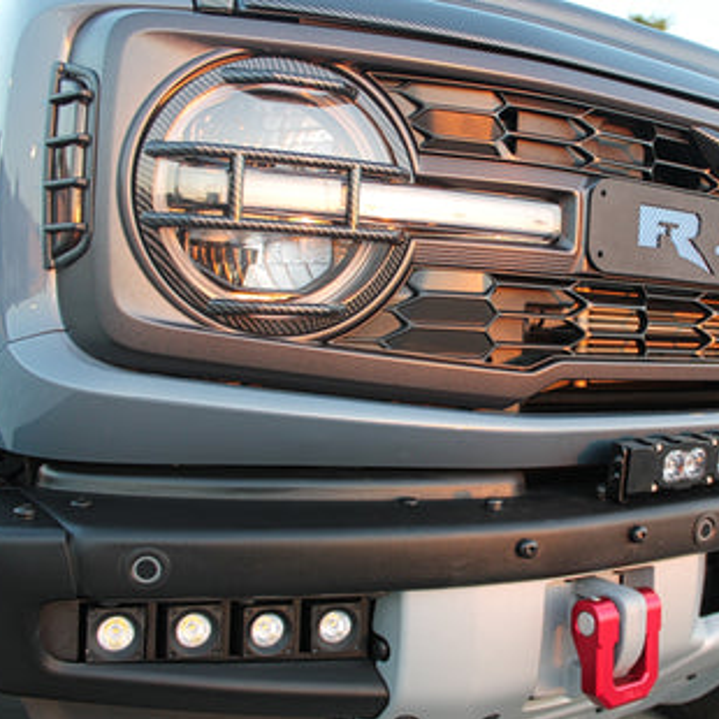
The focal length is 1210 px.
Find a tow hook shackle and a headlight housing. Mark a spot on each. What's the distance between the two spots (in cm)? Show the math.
Tow hook shackle: pixel (613, 634), depth ≈ 124.6 cm
Headlight housing: pixel (270, 198), depth ≈ 115.5 cm
Offset in the image plane ≈ 54.8 cm
Depth offset = 124.6 - 115.5 = 9.1 cm
Distance = sqrt(offset in the image plane^2 + depth offset^2) = sqrt(54.8^2 + 9.1^2) = 55.6 cm
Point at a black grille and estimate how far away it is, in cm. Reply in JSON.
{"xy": [645, 325], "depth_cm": 139.7}
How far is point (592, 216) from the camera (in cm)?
130.2
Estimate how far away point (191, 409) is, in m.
1.134
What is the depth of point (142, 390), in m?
1.126
